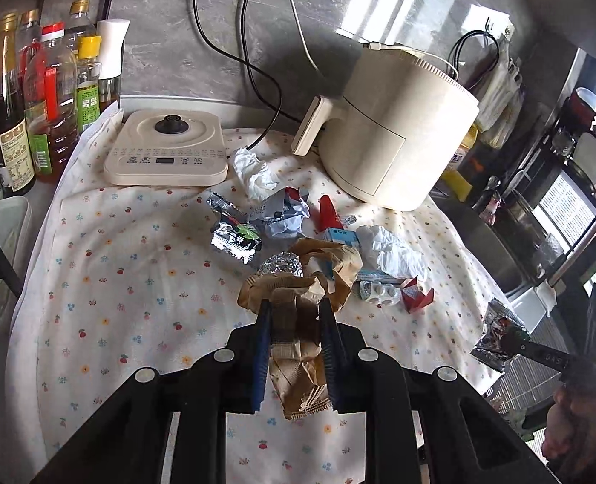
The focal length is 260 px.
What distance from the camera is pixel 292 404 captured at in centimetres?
11.2

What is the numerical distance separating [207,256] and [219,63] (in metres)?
0.38

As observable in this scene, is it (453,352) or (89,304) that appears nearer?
(89,304)

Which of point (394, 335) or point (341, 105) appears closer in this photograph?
point (394, 335)

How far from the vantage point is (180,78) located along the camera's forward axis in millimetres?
384

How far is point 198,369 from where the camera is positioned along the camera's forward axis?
0.225ft

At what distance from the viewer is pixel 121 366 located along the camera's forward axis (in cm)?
15.3

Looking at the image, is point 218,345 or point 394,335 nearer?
point 218,345

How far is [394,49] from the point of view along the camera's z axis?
0.925 feet

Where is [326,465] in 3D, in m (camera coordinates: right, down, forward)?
(0.024, 0.175, 0.149)

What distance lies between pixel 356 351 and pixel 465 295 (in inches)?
14.76

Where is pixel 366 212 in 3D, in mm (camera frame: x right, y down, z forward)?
(112, -48, 415)

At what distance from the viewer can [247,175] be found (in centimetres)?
34.4

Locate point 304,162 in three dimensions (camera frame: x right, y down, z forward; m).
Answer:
(0.012, -0.142, 0.451)

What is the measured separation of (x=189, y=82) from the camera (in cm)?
39.9

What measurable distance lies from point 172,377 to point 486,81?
88.7cm

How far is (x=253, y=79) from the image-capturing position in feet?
1.41

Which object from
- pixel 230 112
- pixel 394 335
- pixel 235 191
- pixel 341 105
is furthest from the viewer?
pixel 230 112

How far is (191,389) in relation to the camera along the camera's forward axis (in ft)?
0.20

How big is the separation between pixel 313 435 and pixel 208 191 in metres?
0.29

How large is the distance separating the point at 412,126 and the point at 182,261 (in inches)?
13.71

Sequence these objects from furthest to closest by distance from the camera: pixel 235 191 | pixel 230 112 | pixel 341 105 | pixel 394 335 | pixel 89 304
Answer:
pixel 230 112 > pixel 341 105 > pixel 235 191 > pixel 394 335 > pixel 89 304

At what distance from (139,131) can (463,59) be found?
0.79m
